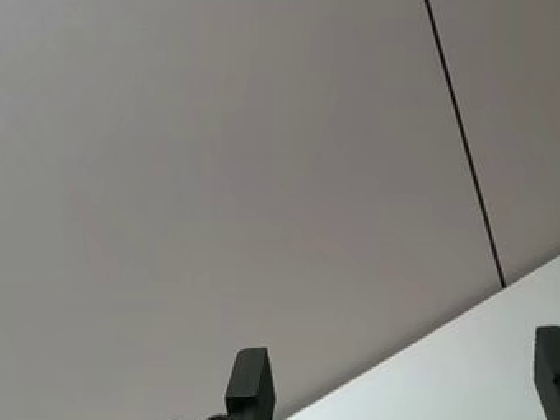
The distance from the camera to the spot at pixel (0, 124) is 440 mm.
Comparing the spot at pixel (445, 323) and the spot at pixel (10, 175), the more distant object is the spot at pixel (445, 323).
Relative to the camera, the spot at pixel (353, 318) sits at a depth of 561 mm.
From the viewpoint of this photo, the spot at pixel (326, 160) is 518 mm away.
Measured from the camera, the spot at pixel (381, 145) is 529 mm away.
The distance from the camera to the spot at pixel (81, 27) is 439 mm.
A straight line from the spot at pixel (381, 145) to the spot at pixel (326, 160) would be 49 mm long.
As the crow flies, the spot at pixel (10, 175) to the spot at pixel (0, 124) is 34 mm.
